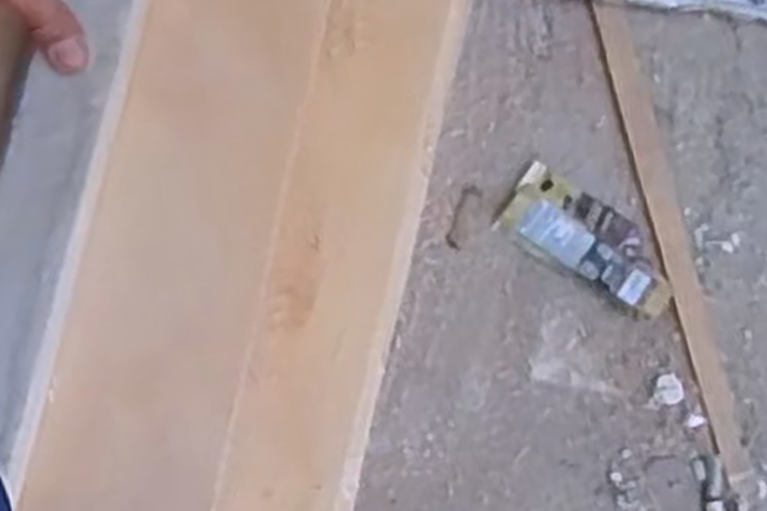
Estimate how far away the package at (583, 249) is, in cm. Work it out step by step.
Endpoints: (508, 196), (668, 299)
Physical size ≈ 12.1 cm
Size in the image = √((668 - 508)² + (299 - 196)²) = 190 px
Focal length ≈ 1100 px
Depth = focal length · physical size / size in the image = 1100 · 12.1 / 190 = 70.1 cm
